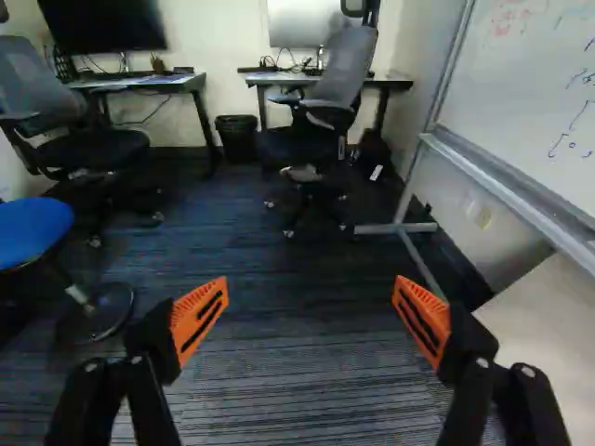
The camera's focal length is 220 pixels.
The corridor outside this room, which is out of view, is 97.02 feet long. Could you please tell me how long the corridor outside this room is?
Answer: The corridor outside this room is 97.02 feet long.
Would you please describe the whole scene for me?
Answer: The photo shows an office with a dark striped carpet, two desks with screens against the far wall, and office chairs in front of them. A whiteboard with writing on it stands on the right, and a stool with a blue seat is on the left. Two orange-tipped gripper fingers reach in from the bottom of the view.
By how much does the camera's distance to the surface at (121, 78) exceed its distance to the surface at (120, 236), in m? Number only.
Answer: 0.22
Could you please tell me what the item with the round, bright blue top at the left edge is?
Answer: It is a stool with a blue seat.
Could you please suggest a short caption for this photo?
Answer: Office with desks, chairs and a whiteboard
